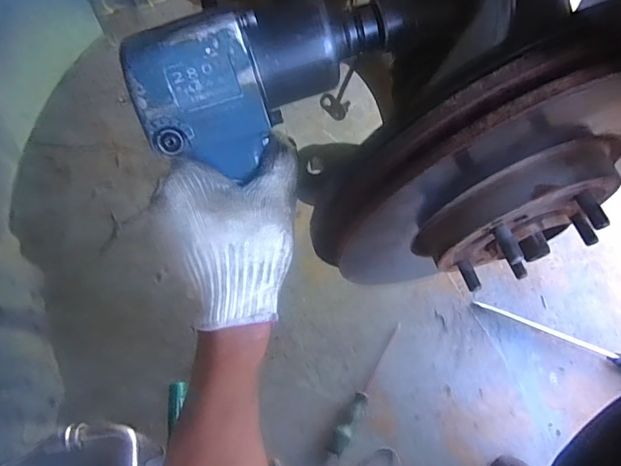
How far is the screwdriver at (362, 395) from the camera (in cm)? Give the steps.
Edges: (399, 324), (330, 456)
Real size across the line of sight ≈ 26.2 cm
Apparent size = sqrt((399 - 330)^2 + (456 - 324)^2) = 149 px
Focal length ≈ 420 px
Distance from the camera = focal length * real size / apparent size = 420 * 26.2 / 149 = 73.9 cm
